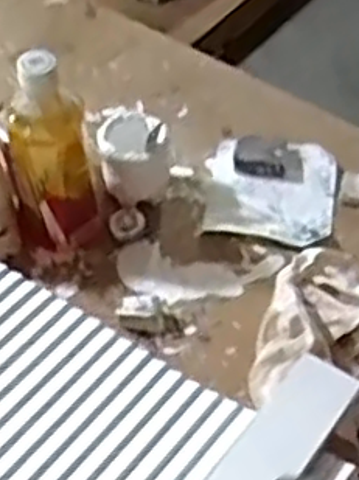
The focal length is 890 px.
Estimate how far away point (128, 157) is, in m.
0.786
